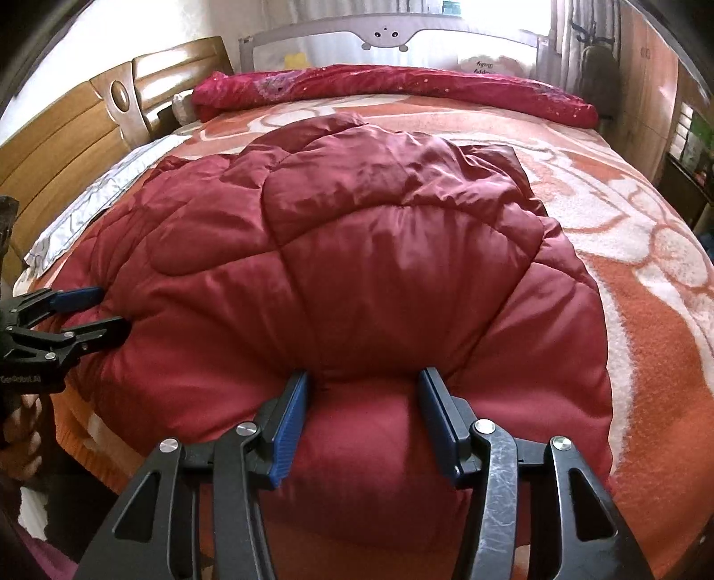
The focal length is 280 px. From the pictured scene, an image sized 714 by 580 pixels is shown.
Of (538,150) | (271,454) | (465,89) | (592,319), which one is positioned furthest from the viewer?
(465,89)

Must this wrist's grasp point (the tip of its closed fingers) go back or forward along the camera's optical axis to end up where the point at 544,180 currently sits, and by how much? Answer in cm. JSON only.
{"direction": "forward", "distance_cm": 22.3}

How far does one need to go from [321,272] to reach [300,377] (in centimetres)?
4.6

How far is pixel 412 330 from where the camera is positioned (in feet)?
0.378

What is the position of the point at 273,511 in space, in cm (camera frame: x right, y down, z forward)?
(-3.2, 7.5, 7.5)

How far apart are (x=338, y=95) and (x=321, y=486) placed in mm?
1140

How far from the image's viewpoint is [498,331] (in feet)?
0.360

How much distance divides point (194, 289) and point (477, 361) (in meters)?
0.134

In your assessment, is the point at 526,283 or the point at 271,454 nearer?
the point at 271,454

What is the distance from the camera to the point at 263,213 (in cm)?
13.3

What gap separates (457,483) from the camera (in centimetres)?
6.2

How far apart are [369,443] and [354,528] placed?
3.3cm

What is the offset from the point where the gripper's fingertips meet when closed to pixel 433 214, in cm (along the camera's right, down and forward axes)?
(3.6, -8.3, 0.5)

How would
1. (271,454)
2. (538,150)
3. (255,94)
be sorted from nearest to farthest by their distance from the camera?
(271,454), (538,150), (255,94)

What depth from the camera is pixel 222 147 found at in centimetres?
56.4

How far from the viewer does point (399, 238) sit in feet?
0.411

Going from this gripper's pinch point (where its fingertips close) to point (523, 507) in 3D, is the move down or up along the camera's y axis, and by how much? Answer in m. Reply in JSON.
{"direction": "down", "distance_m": 0.034}

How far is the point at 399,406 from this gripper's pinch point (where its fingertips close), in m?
0.029

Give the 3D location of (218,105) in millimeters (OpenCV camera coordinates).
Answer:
(-654, -911, 882)

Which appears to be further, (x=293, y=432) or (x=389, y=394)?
(x=389, y=394)

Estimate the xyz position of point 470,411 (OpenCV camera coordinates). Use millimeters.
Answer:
(36, 36, 83)

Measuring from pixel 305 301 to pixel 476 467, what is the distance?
9.2 centimetres

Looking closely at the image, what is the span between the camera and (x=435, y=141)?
0.612 ft

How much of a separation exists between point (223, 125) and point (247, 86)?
30.5 centimetres

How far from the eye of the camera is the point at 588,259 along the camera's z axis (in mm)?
225

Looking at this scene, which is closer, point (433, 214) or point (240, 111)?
point (433, 214)

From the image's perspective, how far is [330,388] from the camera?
11.7 centimetres
